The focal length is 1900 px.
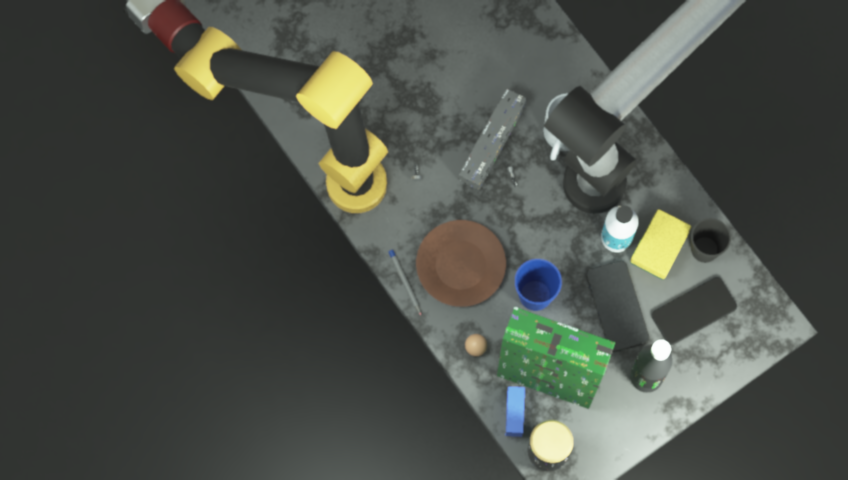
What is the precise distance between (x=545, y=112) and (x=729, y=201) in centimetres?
101.4

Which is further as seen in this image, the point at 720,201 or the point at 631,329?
the point at 720,201

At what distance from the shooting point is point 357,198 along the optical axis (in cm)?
347.5

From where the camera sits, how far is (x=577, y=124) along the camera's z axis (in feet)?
9.756

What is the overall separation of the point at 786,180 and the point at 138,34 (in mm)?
1579

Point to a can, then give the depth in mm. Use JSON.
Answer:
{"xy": [550, 445], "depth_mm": 3275}

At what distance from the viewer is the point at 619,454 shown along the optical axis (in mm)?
3381

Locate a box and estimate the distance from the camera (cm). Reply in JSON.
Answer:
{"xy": [553, 358], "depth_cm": 312.4}

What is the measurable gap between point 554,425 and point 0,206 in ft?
5.657

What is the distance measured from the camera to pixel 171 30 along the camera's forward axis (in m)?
3.235

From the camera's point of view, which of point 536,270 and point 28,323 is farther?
point 28,323

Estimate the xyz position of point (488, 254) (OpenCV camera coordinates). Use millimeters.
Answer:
(118, 27, 3473)

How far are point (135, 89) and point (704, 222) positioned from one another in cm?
165.3

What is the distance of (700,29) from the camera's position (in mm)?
3062

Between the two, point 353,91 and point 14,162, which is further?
point 14,162

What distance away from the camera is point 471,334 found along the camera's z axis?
344.1 cm

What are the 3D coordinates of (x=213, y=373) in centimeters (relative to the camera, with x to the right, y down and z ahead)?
(-48.1, 30.5, 432.8)

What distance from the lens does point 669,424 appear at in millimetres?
3395

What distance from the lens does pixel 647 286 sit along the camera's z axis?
3.464m
